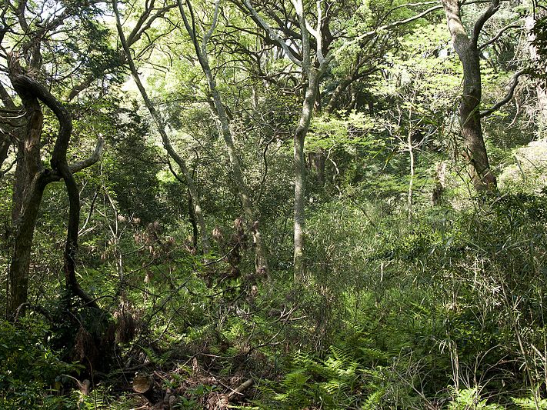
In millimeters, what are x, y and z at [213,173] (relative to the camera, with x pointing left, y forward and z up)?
(1901, 12837, 999)

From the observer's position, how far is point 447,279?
365 centimetres

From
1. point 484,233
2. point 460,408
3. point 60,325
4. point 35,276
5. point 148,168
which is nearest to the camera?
point 460,408

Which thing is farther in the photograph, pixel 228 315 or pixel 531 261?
pixel 228 315

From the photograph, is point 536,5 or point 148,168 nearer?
point 536,5

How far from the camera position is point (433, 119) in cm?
365

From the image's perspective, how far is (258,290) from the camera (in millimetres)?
7362

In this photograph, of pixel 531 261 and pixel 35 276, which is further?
pixel 35 276

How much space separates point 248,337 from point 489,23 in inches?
659

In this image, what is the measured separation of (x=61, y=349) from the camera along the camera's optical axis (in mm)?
4277

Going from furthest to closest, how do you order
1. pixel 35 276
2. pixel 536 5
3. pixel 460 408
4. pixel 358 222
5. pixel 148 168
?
pixel 148 168, pixel 358 222, pixel 35 276, pixel 536 5, pixel 460 408

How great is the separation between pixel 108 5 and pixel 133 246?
6.77 metres

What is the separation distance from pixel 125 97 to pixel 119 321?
33.5ft

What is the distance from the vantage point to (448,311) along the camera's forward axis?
3.73 m

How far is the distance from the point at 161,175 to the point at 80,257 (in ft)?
35.8

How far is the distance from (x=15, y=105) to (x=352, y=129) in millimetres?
11141

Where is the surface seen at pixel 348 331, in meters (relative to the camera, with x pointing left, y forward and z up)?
(-0.96, 5.14, -1.61)

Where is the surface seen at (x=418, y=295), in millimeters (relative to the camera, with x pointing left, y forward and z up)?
(-2087, 5783, -1292)

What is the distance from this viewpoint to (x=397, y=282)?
6479mm

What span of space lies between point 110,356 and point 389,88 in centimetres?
1190

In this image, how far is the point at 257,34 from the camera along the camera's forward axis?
1247 centimetres

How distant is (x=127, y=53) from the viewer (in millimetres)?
8990

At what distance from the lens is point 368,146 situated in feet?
56.0
